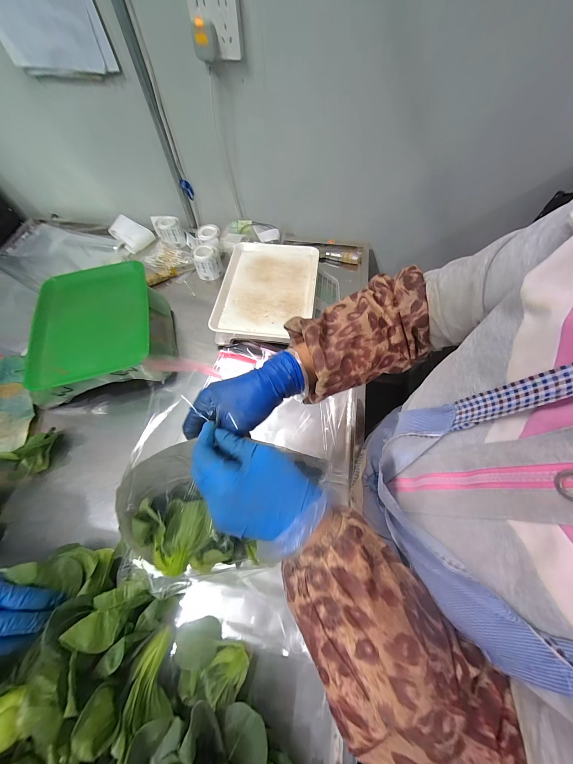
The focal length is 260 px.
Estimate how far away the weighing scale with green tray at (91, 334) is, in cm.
56.1
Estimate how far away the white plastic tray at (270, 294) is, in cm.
59.9
